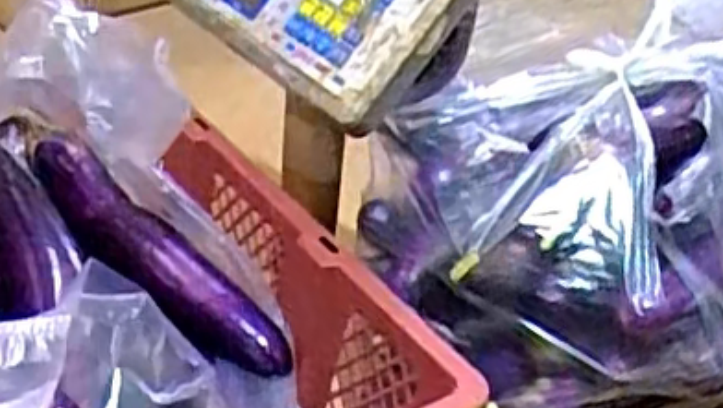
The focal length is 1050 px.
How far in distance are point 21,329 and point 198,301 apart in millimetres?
180

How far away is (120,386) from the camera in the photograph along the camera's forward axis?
21.02 inches

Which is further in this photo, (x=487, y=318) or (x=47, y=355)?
(x=487, y=318)

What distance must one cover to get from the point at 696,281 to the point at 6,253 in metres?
0.42

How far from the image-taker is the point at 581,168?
64.8cm

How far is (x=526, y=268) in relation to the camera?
660mm

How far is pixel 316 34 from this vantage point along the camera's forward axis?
25.70 inches

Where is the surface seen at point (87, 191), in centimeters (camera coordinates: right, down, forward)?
(-19.3, -0.9, 73.8)

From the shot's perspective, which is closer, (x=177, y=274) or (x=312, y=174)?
(x=177, y=274)

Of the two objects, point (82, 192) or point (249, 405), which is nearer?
point (249, 405)

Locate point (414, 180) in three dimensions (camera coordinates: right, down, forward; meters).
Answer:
(0.036, -0.016, 0.718)

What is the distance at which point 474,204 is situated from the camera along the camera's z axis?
0.67m

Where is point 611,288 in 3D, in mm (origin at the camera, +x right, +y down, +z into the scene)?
(150, 51, 630)

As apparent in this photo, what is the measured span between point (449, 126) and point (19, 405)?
0.35 metres

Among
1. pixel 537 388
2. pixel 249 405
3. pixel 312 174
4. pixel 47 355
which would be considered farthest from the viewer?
pixel 312 174

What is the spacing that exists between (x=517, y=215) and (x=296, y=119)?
176mm

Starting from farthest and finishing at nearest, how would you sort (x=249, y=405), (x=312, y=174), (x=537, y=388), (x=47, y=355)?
(x=312, y=174), (x=537, y=388), (x=249, y=405), (x=47, y=355)

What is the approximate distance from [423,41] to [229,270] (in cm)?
19.7

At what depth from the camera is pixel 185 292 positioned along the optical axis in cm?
67.9

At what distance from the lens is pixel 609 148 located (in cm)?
64.5

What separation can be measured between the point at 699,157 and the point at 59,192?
0.43m

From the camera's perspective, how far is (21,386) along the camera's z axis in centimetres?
48.4

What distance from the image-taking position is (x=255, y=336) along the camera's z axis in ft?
2.18
